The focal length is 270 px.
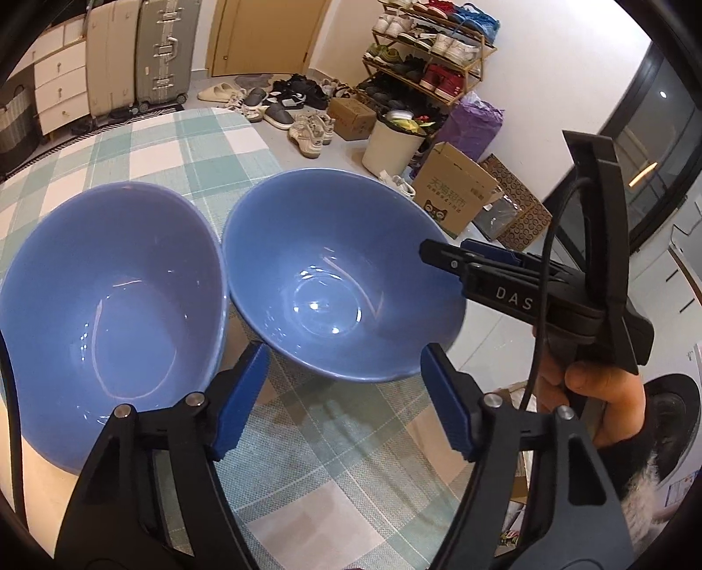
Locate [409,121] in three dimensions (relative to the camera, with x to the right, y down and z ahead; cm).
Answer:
(35.0, -82.4, 124.7)

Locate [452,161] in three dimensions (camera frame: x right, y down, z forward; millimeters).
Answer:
(541, -570, 1192)

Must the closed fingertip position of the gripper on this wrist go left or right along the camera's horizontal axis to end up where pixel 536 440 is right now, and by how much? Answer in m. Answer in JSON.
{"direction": "right", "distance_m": 0.063}

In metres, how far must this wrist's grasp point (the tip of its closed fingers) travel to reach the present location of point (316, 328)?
0.104

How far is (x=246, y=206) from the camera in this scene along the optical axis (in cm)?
19.3

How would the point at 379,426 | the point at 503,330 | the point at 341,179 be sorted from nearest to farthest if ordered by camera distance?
the point at 379,426, the point at 341,179, the point at 503,330

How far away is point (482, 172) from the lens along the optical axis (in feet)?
3.986

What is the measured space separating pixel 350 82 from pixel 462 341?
7.605 ft

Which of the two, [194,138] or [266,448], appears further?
[194,138]

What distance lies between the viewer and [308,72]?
7.794ft

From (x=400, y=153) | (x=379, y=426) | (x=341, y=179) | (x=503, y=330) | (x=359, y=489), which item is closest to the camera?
(x=359, y=489)

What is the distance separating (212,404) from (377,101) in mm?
2023

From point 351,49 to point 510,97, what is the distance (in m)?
1.528

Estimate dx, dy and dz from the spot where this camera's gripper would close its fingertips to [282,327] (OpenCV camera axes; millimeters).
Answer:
(-49, 7, 78)

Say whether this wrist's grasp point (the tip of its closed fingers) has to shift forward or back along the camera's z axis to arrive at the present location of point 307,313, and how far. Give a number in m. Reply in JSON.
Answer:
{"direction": "forward", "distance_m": 0.106}

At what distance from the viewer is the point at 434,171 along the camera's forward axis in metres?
1.275

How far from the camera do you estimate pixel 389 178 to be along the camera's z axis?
3.797 feet

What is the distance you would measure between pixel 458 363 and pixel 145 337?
108.4 cm

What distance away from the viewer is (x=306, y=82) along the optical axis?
1871 millimetres

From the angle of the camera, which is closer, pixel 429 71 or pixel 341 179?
pixel 341 179

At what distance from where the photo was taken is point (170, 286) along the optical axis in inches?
6.97

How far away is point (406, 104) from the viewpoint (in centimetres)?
155.6

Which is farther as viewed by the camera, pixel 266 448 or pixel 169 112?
pixel 169 112

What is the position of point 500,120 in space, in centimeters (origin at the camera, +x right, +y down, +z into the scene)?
(94.2, -93.2, 122.8)

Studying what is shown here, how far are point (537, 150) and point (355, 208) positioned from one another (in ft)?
5.861

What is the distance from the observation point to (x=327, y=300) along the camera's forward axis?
251 mm

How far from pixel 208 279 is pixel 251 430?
5.25 inches
